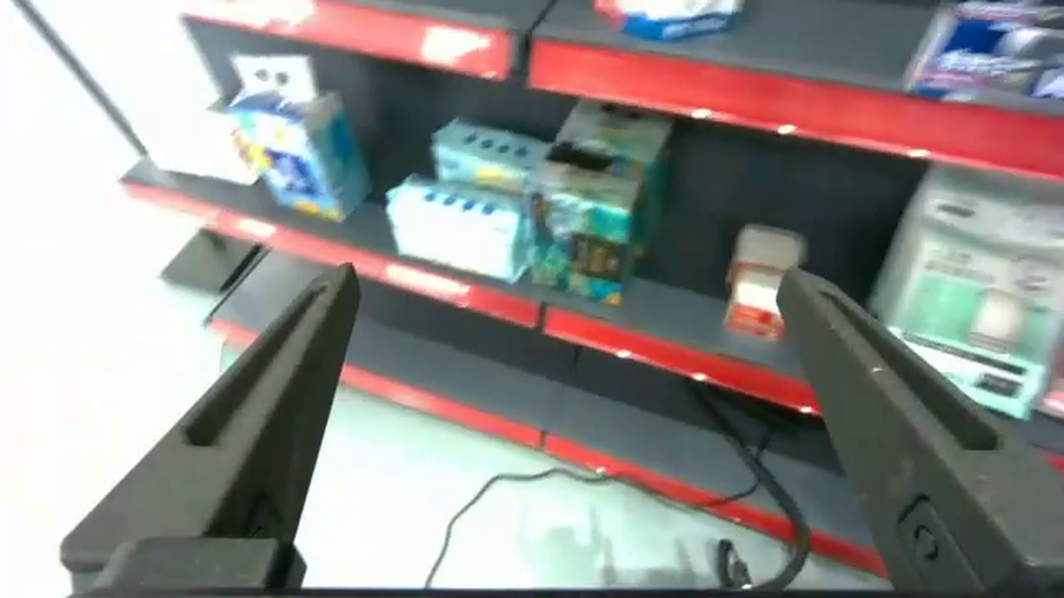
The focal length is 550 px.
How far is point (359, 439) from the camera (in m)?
1.199
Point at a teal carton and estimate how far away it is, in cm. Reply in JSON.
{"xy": [592, 210], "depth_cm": 64.5}
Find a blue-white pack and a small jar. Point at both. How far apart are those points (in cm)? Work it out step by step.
Blue-white pack: at (466, 210), depth: about 76.0 cm
Small jar: at (763, 284), depth: about 69.8 cm
Offset in the image plane: about 40.1 cm
Depth offset = 76.0 - 69.8 = 6.2 cm
Distance = sqrt(offset in the image plane^2 + depth offset^2) = sqrt(40.1^2 + 6.2^2) = 40.6 cm
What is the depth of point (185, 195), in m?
0.951
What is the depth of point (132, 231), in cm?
153.1
